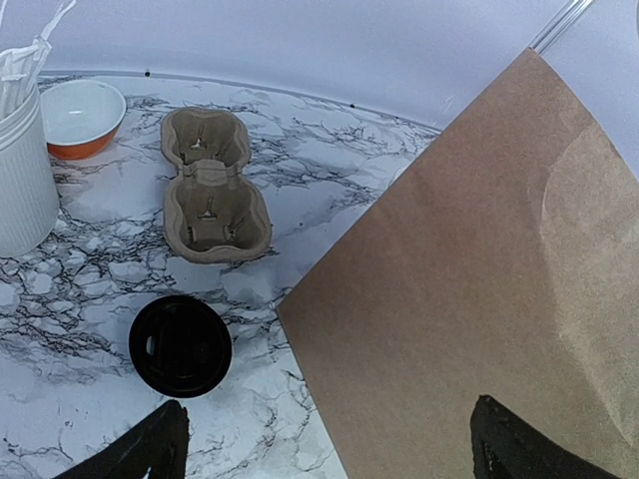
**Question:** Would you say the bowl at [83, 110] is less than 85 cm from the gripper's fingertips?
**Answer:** Yes.

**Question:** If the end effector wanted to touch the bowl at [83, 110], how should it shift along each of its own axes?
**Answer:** Left by 29.3 cm; up by 10.6 cm; forward by 28.7 cm.

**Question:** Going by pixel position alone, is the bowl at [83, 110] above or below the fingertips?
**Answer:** Above.

